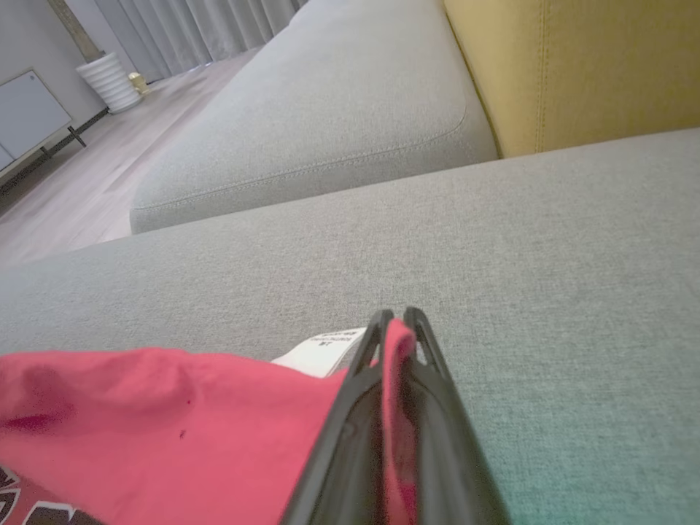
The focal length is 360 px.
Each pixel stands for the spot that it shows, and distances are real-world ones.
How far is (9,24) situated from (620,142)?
368.7cm

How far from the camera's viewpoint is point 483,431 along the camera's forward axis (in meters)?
0.134

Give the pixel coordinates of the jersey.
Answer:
(146, 407)

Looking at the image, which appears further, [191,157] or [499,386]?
[191,157]

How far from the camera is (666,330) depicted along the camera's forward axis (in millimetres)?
138

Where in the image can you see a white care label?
[324, 346]

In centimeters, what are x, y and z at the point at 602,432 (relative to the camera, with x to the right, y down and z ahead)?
(9.5, 6.4, 11.9)

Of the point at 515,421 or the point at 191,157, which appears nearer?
the point at 515,421

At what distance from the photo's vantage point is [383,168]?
18.17 inches

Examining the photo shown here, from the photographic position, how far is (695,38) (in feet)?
0.914

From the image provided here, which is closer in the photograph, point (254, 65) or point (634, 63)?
point (634, 63)

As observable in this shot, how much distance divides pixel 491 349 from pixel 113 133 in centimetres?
310.5

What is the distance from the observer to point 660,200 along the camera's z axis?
0.197 metres

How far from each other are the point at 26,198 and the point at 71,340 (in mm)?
2479

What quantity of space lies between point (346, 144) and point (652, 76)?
331 mm

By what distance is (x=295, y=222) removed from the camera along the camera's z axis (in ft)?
1.026

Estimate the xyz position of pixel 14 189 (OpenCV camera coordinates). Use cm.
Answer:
(-206.6, -44.4, 242.0)

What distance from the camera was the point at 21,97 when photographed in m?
2.257

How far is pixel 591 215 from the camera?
204mm
